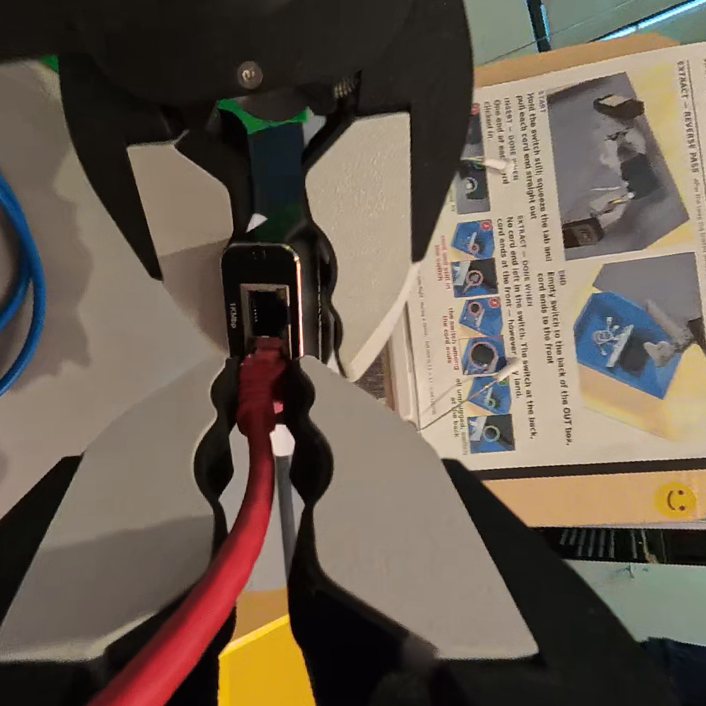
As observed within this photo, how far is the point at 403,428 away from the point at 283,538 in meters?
0.41

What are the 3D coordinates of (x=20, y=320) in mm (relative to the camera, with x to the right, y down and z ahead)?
(-185, -17, 271)

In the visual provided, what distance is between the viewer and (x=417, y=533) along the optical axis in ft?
0.26

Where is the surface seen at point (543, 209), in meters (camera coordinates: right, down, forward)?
(0.129, -0.099, 0.422)

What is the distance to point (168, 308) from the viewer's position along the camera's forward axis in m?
0.38

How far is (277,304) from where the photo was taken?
0.467ft

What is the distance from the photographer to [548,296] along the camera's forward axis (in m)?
0.41

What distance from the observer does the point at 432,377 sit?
1.330ft

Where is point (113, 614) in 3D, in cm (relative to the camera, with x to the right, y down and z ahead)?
(-3.1, 3.4, 6.1)

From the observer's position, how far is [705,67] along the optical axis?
0.43 meters

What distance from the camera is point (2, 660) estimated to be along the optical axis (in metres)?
0.05

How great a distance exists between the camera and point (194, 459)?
0.295ft

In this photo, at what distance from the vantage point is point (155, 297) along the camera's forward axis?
371 mm
